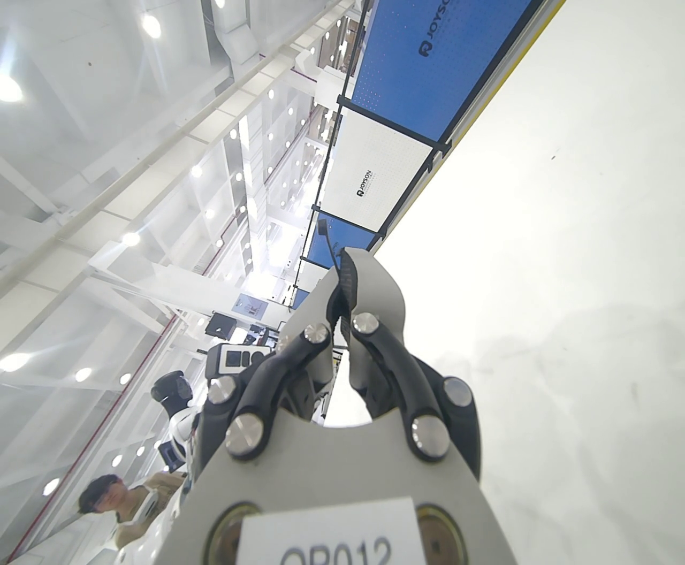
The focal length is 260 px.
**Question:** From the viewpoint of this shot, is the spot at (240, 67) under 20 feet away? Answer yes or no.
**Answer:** no

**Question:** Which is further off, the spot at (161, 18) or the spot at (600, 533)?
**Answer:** the spot at (161, 18)

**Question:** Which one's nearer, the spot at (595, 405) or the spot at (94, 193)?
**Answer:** the spot at (595, 405)

